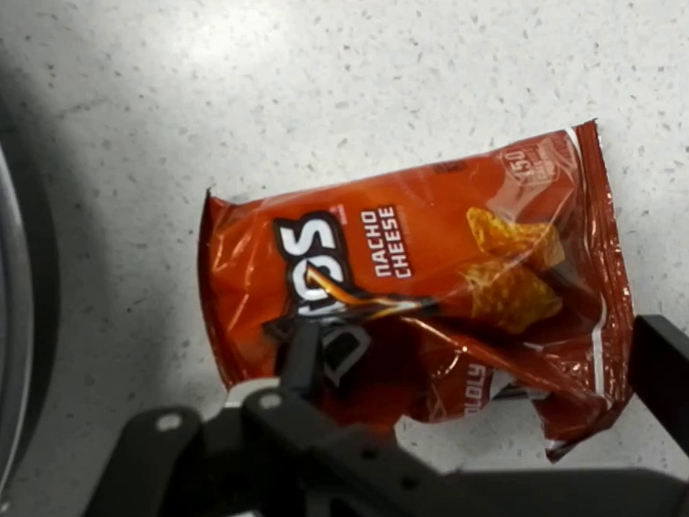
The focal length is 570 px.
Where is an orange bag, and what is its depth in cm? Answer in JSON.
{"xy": [449, 260], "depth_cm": 18.6}
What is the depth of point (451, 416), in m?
0.191
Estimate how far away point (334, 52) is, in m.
0.210
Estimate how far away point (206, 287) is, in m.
0.185
